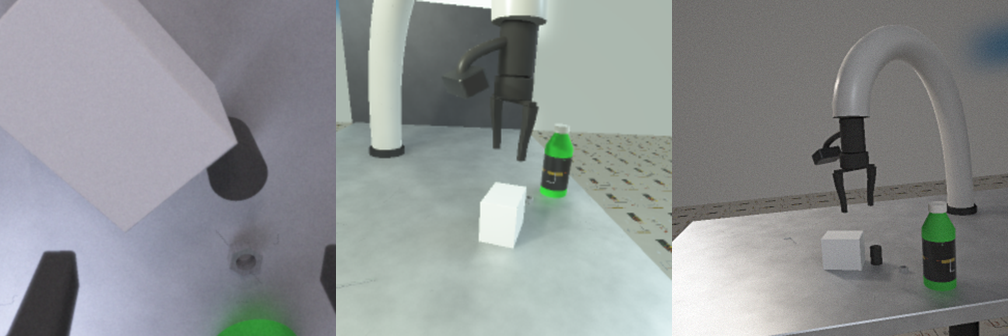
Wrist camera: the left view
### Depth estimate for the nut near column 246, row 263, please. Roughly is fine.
26 cm

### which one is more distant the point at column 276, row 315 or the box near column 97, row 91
the point at column 276, row 315

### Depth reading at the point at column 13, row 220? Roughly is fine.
24 cm

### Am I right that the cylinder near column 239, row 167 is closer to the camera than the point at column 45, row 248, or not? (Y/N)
Y

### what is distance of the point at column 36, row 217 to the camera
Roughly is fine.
24 cm

